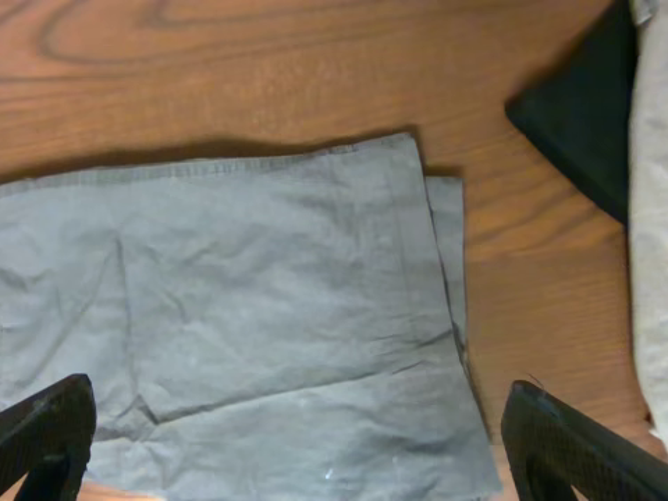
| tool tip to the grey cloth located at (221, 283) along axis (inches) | 10.5 |
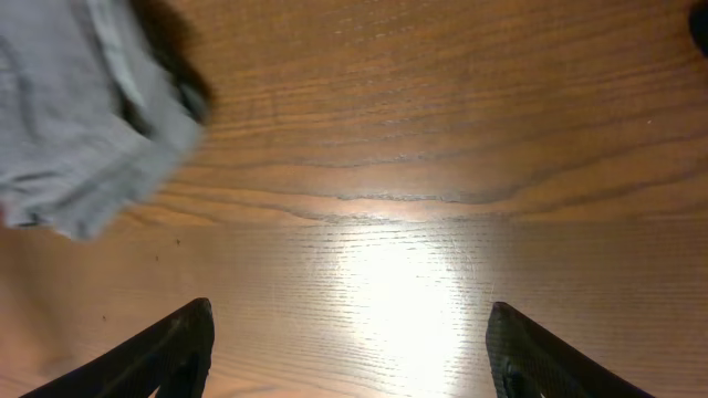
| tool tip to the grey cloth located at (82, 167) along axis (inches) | 10.4 |
